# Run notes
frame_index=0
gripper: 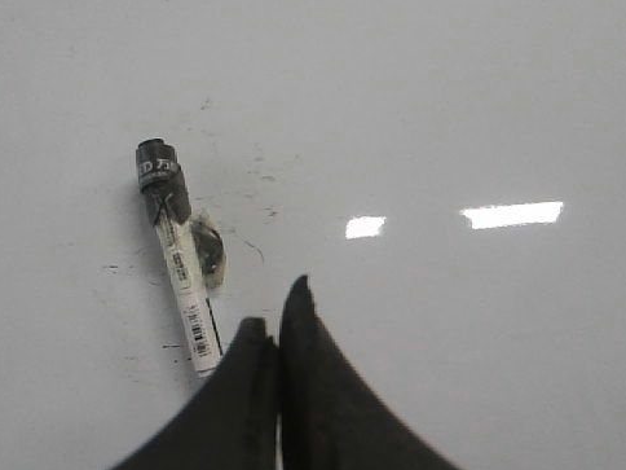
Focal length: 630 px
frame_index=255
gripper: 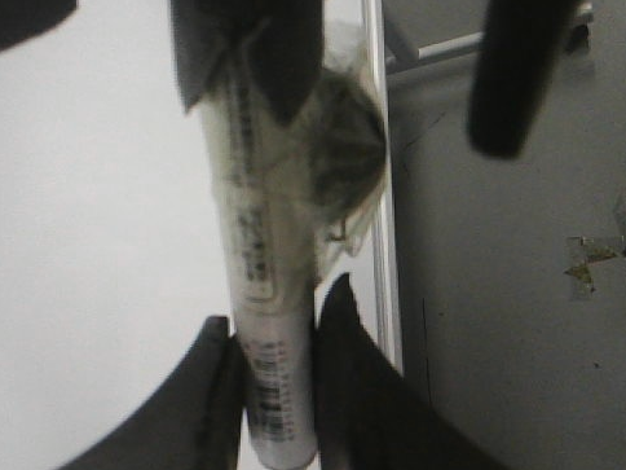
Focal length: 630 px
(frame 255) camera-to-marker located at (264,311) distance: 10 cm.
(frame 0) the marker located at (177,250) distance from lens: 30 cm.
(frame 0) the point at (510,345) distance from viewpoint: 32 cm.
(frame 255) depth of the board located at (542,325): 109 cm.
